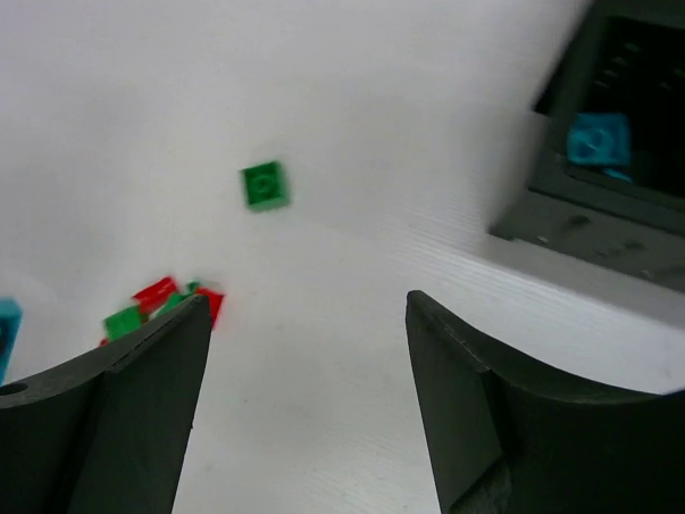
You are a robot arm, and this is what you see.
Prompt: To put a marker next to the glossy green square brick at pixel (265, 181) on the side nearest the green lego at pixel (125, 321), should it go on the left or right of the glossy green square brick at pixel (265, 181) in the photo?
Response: left

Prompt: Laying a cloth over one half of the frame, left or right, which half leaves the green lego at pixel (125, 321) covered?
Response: left

